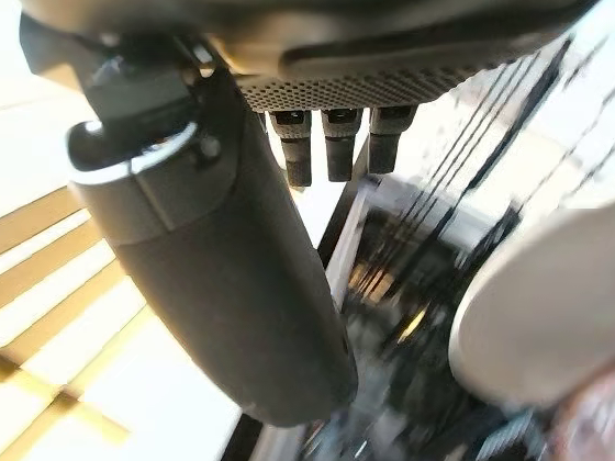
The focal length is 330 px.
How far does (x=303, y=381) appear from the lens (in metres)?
0.08

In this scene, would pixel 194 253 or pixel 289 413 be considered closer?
pixel 194 253

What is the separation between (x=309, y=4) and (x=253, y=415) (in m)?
0.09

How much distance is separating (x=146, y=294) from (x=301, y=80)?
0.05m

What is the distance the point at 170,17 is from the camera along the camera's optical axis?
4.3 cm

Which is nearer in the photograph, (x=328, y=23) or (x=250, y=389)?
(x=328, y=23)

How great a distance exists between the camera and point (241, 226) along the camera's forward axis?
0.06m

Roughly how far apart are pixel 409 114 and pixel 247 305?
9.0cm

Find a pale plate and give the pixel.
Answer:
[566,304]

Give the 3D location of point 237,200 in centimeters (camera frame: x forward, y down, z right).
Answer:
(5.4, -0.5, -1.1)

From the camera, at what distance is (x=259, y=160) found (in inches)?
2.24

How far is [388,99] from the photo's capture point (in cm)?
7.6

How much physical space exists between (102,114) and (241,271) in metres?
0.03

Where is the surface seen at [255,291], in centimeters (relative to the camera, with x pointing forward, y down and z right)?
(6.4, 1.2, -1.0)

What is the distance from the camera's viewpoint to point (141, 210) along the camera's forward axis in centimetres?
5.1

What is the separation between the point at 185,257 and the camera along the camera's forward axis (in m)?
0.06

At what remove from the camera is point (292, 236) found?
67mm
